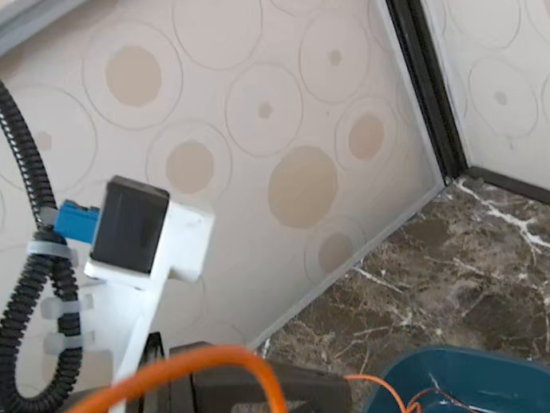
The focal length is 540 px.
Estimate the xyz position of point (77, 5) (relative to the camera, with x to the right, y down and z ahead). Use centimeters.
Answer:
(-19.0, -18.0, 54.4)

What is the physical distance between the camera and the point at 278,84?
0.659 metres

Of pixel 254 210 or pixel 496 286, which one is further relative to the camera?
pixel 254 210

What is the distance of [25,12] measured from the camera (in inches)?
19.95

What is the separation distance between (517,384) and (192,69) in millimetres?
440

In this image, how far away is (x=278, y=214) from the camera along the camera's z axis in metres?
0.705

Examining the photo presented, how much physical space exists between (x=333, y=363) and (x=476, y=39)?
39.1cm

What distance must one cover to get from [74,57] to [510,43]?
1.516ft

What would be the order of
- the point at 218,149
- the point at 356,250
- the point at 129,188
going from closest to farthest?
the point at 129,188 < the point at 218,149 < the point at 356,250

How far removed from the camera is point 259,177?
0.678 metres

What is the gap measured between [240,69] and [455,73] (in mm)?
284

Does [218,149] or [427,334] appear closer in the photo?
[427,334]

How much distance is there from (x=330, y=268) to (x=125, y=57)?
1.242 feet

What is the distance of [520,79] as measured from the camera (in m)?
0.614

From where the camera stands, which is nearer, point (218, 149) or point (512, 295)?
point (512, 295)

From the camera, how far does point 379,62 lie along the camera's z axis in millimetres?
714

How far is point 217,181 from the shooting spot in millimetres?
655

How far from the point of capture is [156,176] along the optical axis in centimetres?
62.1

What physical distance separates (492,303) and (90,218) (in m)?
0.454

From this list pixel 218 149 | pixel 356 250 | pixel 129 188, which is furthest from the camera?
pixel 356 250

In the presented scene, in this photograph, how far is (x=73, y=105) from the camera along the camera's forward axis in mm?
564

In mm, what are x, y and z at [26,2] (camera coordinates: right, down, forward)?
(-219, -167, 500)

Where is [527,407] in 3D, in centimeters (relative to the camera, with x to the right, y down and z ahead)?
(20.9, 15.5, 42.4)
